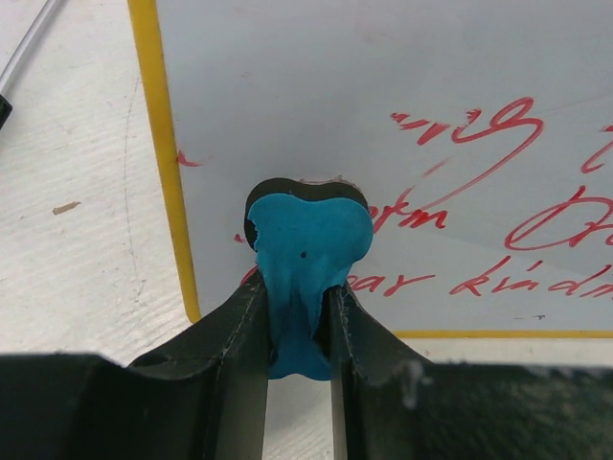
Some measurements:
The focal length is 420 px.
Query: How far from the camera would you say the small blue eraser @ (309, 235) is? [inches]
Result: 4.7 inches.
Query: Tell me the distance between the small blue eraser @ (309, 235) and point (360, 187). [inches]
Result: 1.0 inches.
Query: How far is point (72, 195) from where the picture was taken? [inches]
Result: 8.0 inches.
